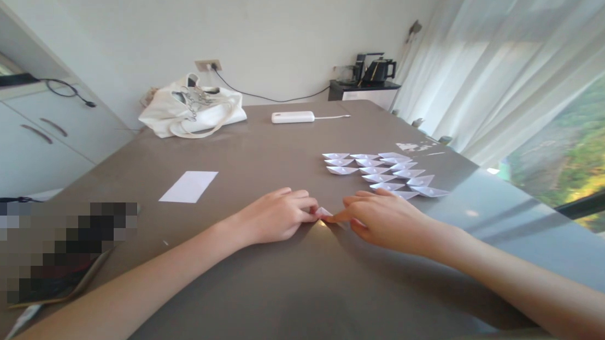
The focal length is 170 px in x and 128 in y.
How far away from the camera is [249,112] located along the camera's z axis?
0.682m

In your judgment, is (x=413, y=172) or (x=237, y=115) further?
(x=237, y=115)

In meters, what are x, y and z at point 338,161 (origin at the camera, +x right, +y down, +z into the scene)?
(0.081, -0.026, 0.396)

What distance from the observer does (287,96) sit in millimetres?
1255

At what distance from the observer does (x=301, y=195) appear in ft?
0.839

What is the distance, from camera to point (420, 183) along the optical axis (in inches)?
13.47

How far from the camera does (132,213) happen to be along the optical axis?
0.298m

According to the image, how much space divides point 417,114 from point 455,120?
28.6 cm

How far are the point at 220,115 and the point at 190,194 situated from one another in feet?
1.272

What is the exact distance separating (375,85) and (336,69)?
315 mm

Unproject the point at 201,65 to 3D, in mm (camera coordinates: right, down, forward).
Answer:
(-660, -911, 1089)

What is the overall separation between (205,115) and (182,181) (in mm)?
339

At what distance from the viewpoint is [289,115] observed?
0.601 metres

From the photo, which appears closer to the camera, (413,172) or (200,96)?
(413,172)

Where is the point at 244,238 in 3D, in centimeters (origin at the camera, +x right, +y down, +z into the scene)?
(-6.9, 10.6, 20.2)

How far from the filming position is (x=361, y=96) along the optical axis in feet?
6.649

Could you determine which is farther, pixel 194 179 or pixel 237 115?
pixel 237 115

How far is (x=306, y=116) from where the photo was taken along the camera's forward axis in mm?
601

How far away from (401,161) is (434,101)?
1172mm

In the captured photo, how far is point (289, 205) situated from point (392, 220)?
12.1 centimetres

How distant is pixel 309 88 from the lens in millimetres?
1252
